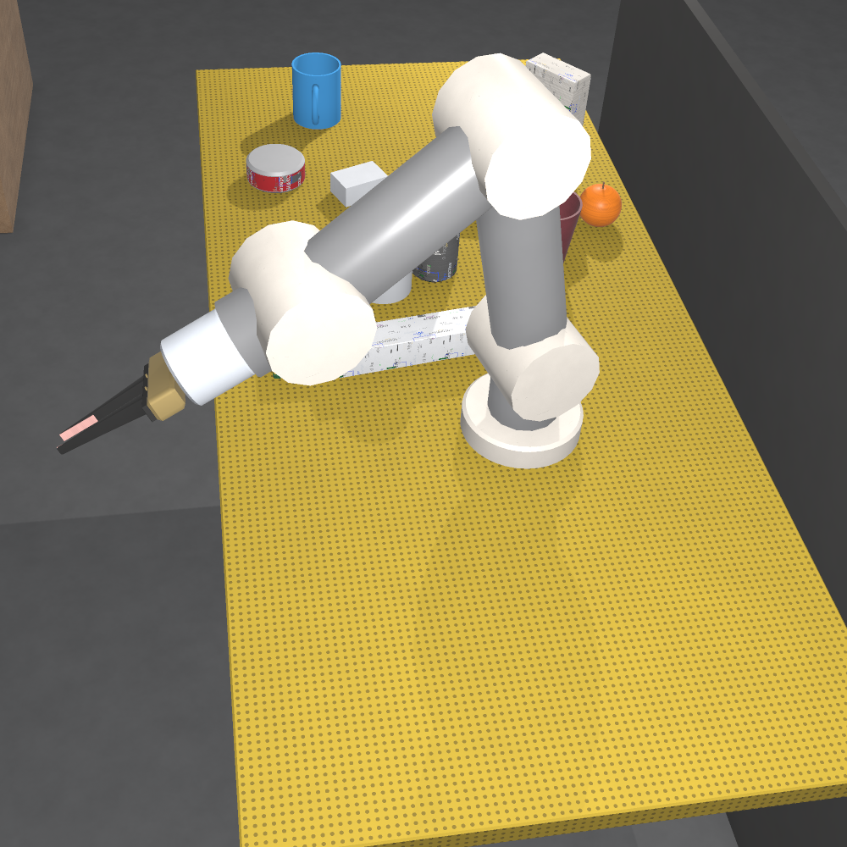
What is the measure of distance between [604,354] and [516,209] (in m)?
0.45

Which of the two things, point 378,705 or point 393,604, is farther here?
point 393,604

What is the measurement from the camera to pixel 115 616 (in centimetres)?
204.6

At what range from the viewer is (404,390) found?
144.5cm

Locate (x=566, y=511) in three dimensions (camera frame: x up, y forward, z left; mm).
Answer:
(-97, 1317, -157)

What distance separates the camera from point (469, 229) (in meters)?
1.69

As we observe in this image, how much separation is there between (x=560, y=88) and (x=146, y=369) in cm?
81.6

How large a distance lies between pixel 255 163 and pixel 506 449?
0.65 meters

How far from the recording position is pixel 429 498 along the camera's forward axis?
4.331 ft

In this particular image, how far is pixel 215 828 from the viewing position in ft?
5.84

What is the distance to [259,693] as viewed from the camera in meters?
1.13

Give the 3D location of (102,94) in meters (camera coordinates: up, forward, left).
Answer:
(0.905, 3.289, 0.884)

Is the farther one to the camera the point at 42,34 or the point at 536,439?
the point at 42,34

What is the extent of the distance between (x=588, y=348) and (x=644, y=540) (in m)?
0.22

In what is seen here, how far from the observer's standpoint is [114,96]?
3286 millimetres

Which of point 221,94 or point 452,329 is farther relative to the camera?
point 221,94

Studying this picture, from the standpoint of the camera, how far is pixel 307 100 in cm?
183.1

